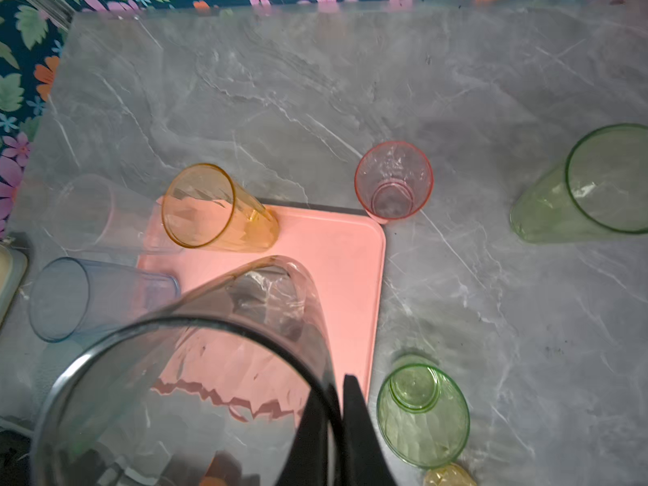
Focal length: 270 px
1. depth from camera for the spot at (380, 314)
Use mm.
Maybe 363 mm.
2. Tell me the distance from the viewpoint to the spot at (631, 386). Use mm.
About 297 mm from the camera.
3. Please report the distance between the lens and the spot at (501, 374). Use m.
0.325 m from the camera.
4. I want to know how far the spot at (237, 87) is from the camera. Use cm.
Its depth is about 46.5 cm.
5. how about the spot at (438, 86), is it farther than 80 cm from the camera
Nope.
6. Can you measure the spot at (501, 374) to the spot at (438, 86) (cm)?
That's roughly 36.8 cm.
